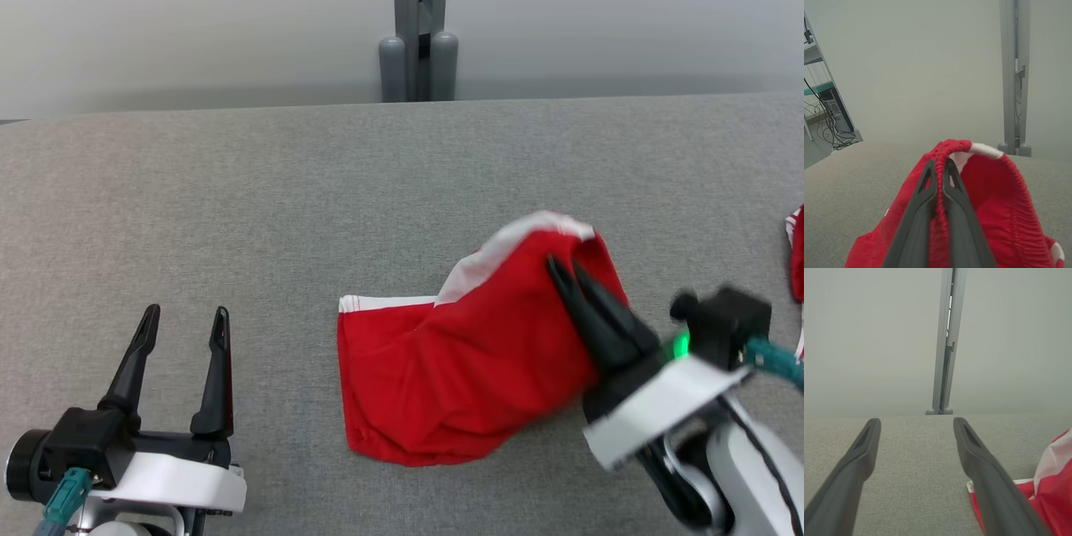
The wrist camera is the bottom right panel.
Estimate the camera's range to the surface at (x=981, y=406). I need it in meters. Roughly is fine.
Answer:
The camera sees the surface at (x=981, y=406) at a depth of 0.82 m.
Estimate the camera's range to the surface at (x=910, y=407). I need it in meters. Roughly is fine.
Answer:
The camera sees the surface at (x=910, y=407) at a depth of 0.75 m.
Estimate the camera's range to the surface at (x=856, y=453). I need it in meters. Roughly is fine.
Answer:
The camera sees the surface at (x=856, y=453) at a depth of 0.07 m.
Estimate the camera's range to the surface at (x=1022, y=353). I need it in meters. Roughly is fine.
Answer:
The camera sees the surface at (x=1022, y=353) at a depth of 0.73 m.
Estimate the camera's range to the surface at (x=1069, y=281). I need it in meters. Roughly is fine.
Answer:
The camera sees the surface at (x=1069, y=281) at a depth of 0.64 m.
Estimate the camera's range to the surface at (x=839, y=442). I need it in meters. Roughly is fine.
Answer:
The camera sees the surface at (x=839, y=442) at a depth of 0.33 m.
